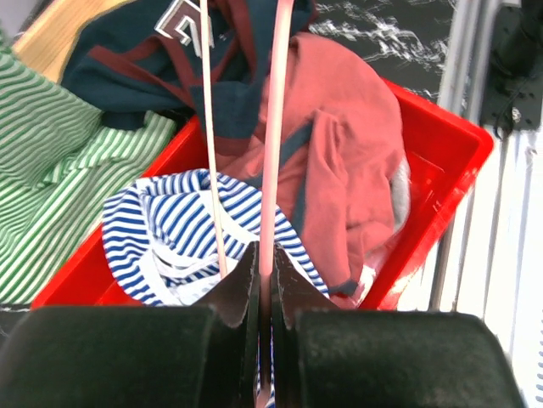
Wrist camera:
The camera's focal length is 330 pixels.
delta depth pixel (383, 51) vs pixel (428, 277) in millimetres?
Answer:
Estimated 104 millimeters.
Can you tell me whether pixel (232, 250) or pixel (13, 268) is closer to the camera?
Answer:
The closer one is pixel (232, 250).
distance pixel (283, 13) and pixel (428, 277)
(Unit: millimetres)
Answer:
roughly 356 millimeters
Pixel (13, 268) from pixel (109, 31), distance in millimetres?
Answer:
Straight line: 318 millimeters.
Report the point-to-point distance between pixel (232, 250) and pixel (383, 51). (Unit: millimetres)
Answer:
It's about 376 millimeters.
